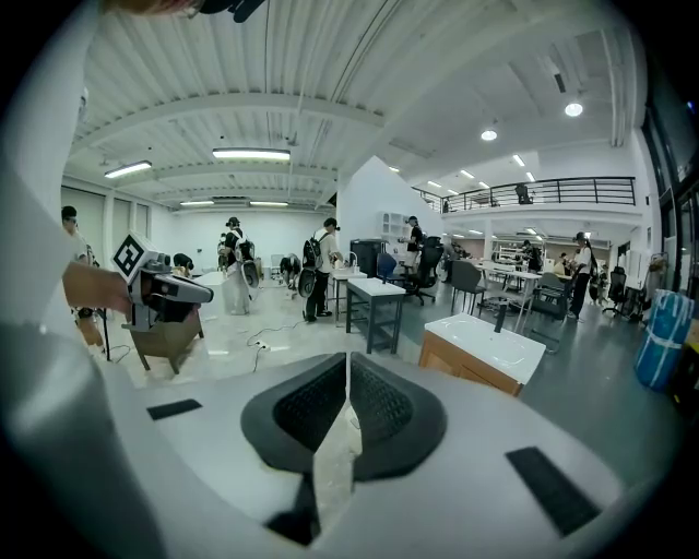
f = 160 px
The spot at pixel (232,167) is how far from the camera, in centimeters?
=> 252.6 cm
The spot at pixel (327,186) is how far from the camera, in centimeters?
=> 418.4 cm
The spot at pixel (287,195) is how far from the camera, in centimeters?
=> 462.4 cm
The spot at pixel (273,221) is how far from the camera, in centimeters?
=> 493.2 cm
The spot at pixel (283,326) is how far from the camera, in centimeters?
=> 232.8 cm
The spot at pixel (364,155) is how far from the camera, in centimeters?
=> 224.8 cm
